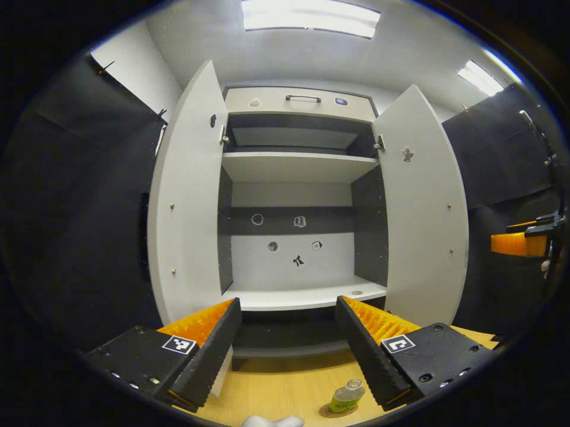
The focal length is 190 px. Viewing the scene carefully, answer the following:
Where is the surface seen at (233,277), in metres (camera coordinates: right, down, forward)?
(-0.192, 0.268, 0.643)

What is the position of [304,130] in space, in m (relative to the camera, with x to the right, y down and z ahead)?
(0.066, -0.319, 0.580)

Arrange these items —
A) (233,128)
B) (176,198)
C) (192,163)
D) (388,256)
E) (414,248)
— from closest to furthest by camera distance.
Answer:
(176,198) < (192,163) < (414,248) < (388,256) < (233,128)

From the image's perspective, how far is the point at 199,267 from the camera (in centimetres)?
30.1

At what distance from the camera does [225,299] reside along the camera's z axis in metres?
0.428

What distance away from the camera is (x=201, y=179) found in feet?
1.050

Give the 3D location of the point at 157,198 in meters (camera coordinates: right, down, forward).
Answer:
(-0.145, -0.019, 0.180)

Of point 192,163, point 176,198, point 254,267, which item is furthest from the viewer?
point 254,267

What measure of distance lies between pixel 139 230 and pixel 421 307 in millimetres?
1143

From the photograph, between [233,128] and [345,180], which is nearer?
[233,128]

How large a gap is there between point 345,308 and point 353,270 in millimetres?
646

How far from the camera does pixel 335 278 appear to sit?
2.246 ft

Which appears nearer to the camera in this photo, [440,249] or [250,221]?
[440,249]

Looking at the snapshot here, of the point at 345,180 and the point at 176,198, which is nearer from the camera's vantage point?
the point at 176,198

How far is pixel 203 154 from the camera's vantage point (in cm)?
31.9

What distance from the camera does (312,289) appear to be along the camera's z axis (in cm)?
55.3

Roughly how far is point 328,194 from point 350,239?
220mm

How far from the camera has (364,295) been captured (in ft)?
1.457

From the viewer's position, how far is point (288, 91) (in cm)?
49.1

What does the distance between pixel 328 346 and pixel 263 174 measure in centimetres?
66.3

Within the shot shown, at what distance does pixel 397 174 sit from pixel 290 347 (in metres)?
0.631

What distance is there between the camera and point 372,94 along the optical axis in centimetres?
152.0

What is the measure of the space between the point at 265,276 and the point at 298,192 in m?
0.377
